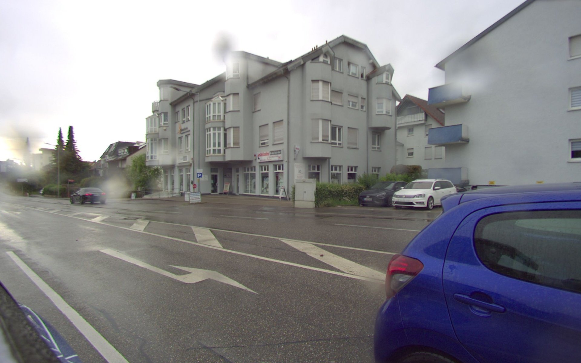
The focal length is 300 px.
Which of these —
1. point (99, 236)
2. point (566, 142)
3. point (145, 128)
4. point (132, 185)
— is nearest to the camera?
point (99, 236)

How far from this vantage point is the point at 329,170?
24342 millimetres

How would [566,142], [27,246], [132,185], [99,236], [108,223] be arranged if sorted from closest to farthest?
[27,246]
[99,236]
[108,223]
[566,142]
[132,185]

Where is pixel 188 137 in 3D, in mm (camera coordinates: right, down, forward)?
(-9699, -4180, 30163)

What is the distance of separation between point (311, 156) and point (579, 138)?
1481cm

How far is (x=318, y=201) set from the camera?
54.7 ft

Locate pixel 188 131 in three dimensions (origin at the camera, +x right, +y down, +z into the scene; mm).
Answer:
(-9520, -4672, 29650)

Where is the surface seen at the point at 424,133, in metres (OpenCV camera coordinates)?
(17.54, -5.77, 38.22)

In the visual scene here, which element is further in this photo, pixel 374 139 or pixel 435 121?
pixel 435 121

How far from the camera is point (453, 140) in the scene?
19095 millimetres

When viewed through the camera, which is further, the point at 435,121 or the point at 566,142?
the point at 435,121

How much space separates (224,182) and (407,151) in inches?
973

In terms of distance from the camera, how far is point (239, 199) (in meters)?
25.2

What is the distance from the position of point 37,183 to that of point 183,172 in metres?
68.2

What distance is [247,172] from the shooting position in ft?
89.8

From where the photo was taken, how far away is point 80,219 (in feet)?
45.3

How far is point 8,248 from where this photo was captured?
7382mm

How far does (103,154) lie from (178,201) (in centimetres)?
6563

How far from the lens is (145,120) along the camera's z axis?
35183 millimetres

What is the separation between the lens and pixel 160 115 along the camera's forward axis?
1312 inches

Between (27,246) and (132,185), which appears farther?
(132,185)

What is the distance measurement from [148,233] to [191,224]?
219 centimetres

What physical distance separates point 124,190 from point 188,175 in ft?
64.3
